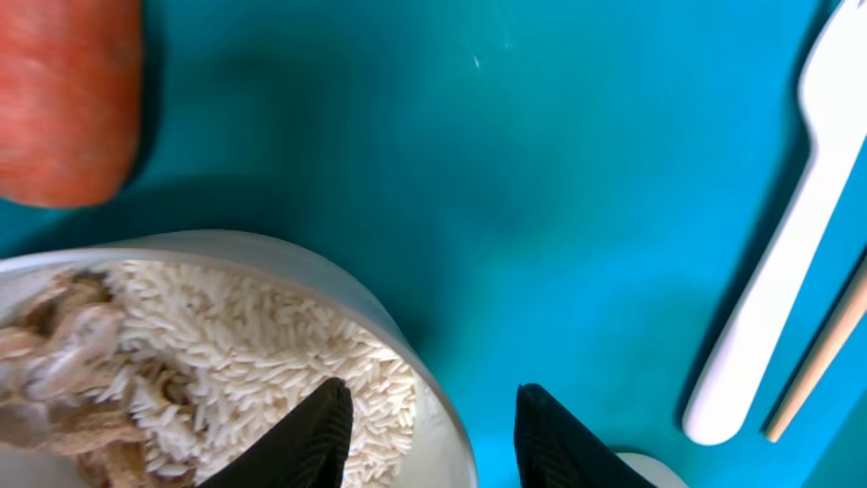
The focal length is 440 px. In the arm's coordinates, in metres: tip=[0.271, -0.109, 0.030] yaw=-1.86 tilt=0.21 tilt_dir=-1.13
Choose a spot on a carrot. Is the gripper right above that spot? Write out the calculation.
Carrot: at (71, 39)
Going straight down, the gripper lands at: (419, 355)
Error right in the image ≈ -0.060 m
Error up in the image ≈ 0.071 m
Image right, in the arm's axes = (cos(yaw), sin(yaw)) = (cos(-1.86), sin(-1.86)) = (-0.285, -0.958)
Image up, in the arm's axes = (-sin(yaw), cos(yaw)) = (0.958, -0.285)
Move = error right · image right + error up · image up = -0.060 · (-0.285, -0.958) + 0.071 · (0.958, -0.285) = (0.085, 0.037) m
New position = tip + move = (0.271, -0.109) + (0.085, 0.037) = (0.356, -0.072) m
Length of the move = √(0.085² + 0.037²) = 0.093 m
Lined up (within 0.02 m)? 0.093 ≥ 0.02, so no
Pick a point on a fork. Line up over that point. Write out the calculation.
Fork: at (832, 88)
Going straight down, the gripper lands at: (419, 355)
Error right in the image ≈ 0.110 m
Error up in the image ≈ 0.066 m
Image right, in the arm's axes = (cos(yaw), sin(yaw)) = (cos(-1.86), sin(-1.86)) = (-0.285, -0.958)
Image up, in the arm's axes = (-sin(yaw), cos(yaw)) = (0.958, -0.285)
Move = error right · image right + error up · image up = 0.110 · (-0.285, -0.958) + 0.066 · (0.958, -0.285) = (0.032, -0.124) m
New position = tip + move = (0.271, -0.109) + (0.032, -0.124) = (0.303, -0.233) m
Length of the move = √(0.032² + (-0.124)²) = 0.128 m
Lined up already (within 0.02 m)? 0.128 ≥ 0.02, so no
